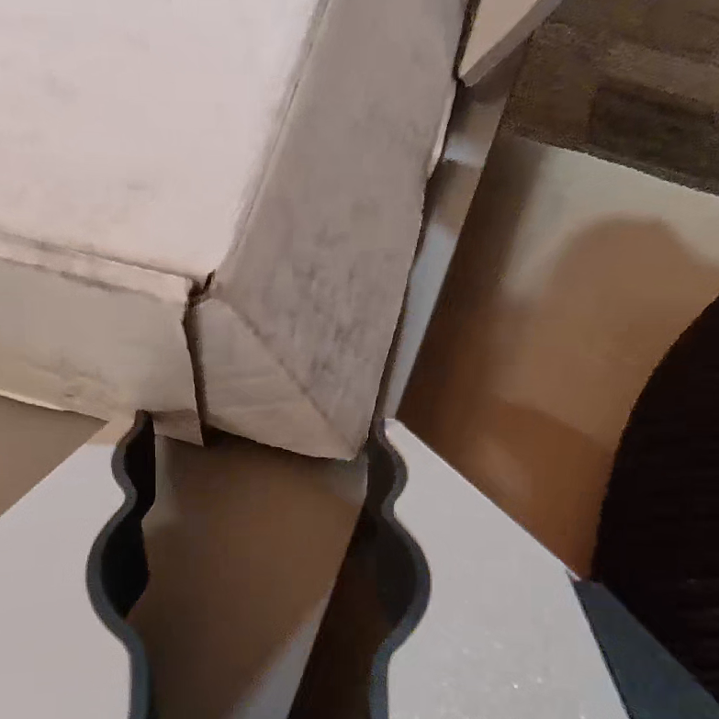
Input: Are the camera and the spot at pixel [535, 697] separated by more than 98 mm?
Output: No
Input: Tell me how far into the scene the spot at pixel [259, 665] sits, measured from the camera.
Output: 135 mm
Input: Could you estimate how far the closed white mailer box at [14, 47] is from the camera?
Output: 136 mm
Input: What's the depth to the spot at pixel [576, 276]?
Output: 293 mm
